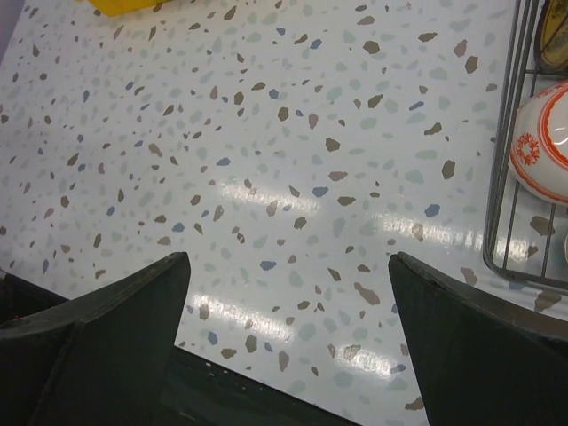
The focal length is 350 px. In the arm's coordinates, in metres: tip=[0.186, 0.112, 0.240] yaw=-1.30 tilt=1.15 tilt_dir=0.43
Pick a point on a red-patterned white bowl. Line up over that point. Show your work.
Red-patterned white bowl: pixel (539, 146)
Where the gripper would land: (365, 287)
Gap right in the image ~ 0.153 m
Gap up in the image ~ 0.104 m
Image right, in the arm's axes = (cos(yaw), sin(yaw)) = (cos(-1.30), sin(-1.30)) = (0.267, -0.964)
Image up, in the arm's axes = (-sin(yaw), cos(yaw)) = (0.964, 0.267)
Move = gap right * image right + gap up * image up = 0.153 * (0.267, -0.964) + 0.104 * (0.964, 0.267) = (0.141, -0.120) m
New position = tip + move = (0.186, 0.112) + (0.141, -0.120) = (0.327, -0.008) m
Length of the move = sqrt(0.141**2 + (-0.120)**2) = 0.185 m
Lined up to begin with (within 0.02 m)? 0.185 >= 0.02, so no
